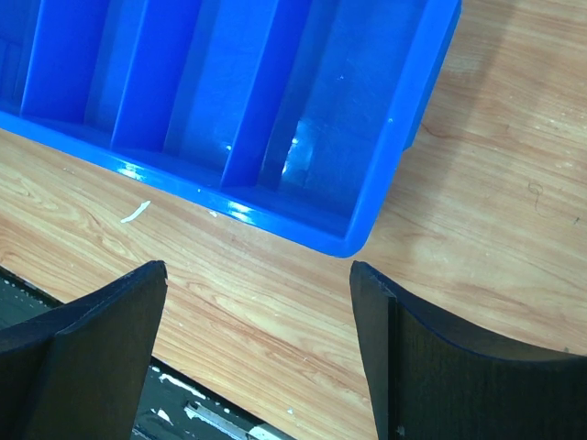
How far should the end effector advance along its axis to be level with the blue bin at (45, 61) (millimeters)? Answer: 184 millimeters
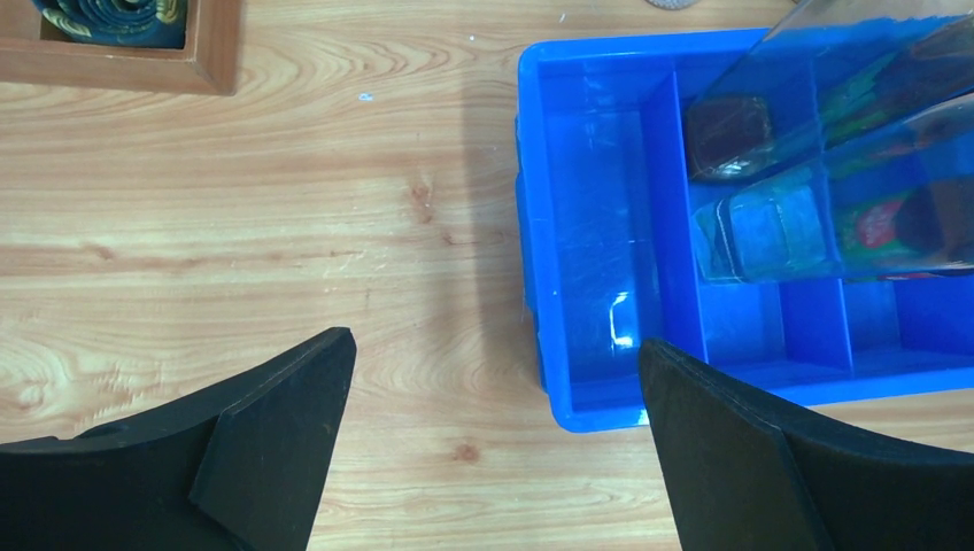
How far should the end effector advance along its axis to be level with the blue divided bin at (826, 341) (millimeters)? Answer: 81 millimeters
